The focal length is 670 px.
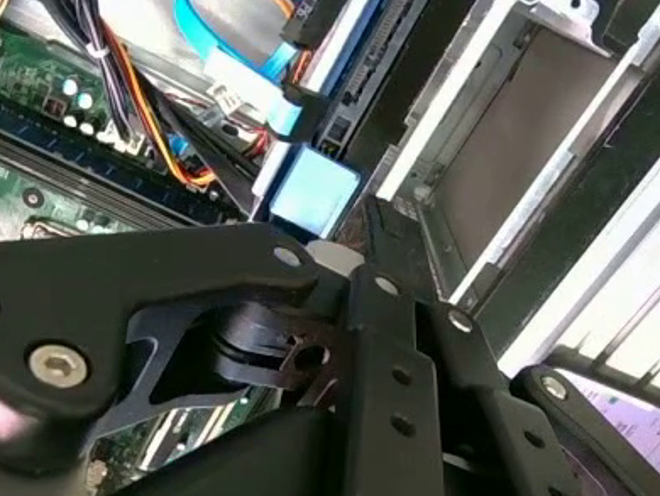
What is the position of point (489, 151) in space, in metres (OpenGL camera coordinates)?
(0.079, 0.047, -0.332)

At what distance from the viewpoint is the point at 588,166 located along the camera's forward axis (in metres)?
0.210

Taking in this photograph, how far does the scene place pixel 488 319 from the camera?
0.233m

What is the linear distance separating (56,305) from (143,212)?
307mm

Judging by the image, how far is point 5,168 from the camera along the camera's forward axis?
36.5 cm

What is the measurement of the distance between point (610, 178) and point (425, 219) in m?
0.155

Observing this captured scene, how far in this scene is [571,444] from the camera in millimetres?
109

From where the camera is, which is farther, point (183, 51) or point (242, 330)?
point (183, 51)

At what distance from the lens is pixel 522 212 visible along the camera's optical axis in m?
0.222

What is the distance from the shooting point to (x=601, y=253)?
417 mm

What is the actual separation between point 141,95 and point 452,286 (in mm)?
162

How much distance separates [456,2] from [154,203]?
212mm

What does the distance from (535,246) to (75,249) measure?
0.166m

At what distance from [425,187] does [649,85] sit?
0.651 feet

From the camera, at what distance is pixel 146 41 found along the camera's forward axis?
0.360 meters

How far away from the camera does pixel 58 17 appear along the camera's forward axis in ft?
0.929

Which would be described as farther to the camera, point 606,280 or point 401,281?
point 606,280

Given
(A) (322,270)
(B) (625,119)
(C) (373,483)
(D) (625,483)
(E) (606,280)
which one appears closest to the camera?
(C) (373,483)

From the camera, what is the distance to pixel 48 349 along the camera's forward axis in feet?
0.236

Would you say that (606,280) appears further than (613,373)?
No

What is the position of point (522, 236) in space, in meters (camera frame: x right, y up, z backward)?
(0.064, 0.004, -0.224)

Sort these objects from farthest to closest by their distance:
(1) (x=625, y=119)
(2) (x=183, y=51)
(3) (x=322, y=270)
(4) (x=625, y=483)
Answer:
(2) (x=183, y=51), (1) (x=625, y=119), (3) (x=322, y=270), (4) (x=625, y=483)

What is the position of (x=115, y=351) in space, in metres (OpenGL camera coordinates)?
(-0.025, -0.012, -0.077)
